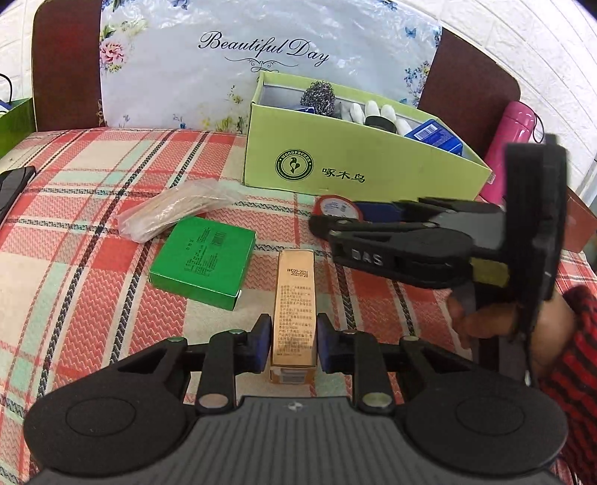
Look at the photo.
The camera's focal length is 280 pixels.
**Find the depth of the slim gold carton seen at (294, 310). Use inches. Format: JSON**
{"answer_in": 5.3}

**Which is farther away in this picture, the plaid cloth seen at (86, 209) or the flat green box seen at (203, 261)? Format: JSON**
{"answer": "plaid cloth"}

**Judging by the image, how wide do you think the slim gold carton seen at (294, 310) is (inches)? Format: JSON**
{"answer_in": 0.8}

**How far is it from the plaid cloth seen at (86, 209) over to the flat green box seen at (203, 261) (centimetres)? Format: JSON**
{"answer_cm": 14.8}

